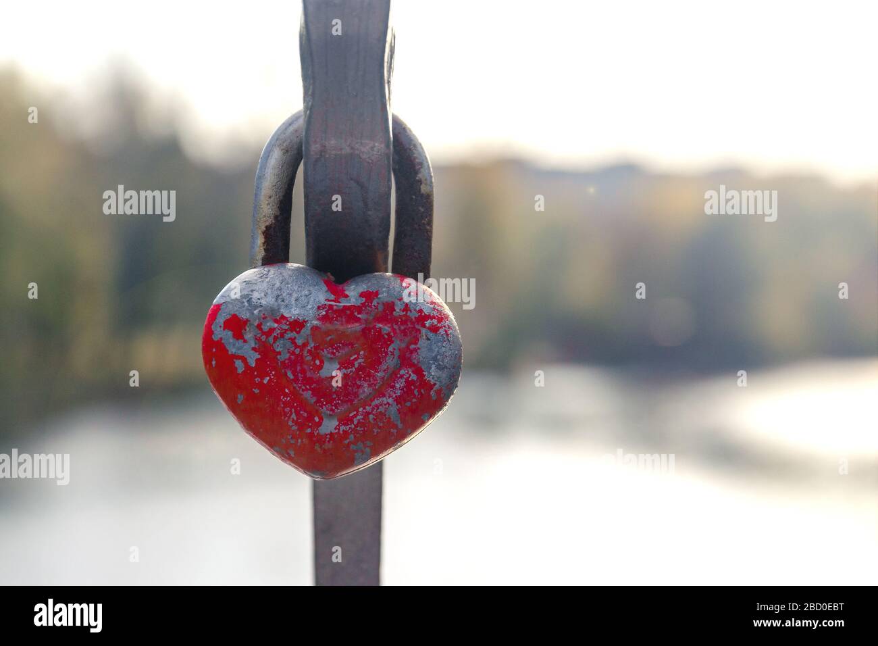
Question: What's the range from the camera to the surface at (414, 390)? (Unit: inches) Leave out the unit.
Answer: 9.0

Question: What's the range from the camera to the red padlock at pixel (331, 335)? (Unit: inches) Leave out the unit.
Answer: 9.0

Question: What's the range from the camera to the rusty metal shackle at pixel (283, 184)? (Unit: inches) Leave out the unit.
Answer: 9.6

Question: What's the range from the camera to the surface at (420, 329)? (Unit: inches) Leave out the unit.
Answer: 9.1

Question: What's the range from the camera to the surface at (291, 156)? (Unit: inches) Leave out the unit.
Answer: 9.5

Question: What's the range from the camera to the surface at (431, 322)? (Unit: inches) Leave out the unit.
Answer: 9.1

